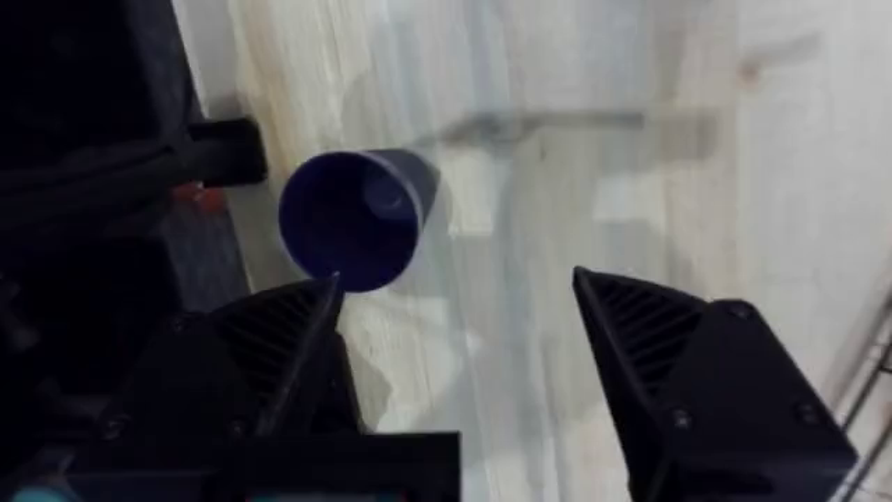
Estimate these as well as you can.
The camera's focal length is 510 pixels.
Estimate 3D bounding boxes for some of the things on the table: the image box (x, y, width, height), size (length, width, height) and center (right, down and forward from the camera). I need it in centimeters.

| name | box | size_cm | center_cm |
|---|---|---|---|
| dark blue cup | [279, 149, 160, 142] | [7.4, 7.3, 9.7] | [-4.5, -3.1, 31.6] |

